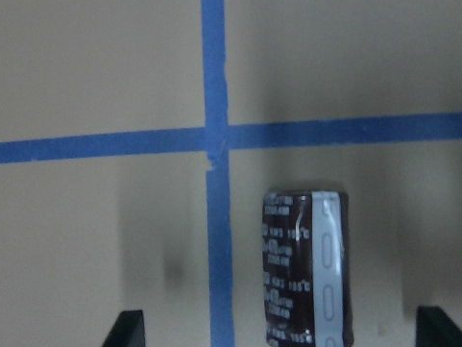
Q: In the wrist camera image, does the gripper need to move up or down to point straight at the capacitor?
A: up
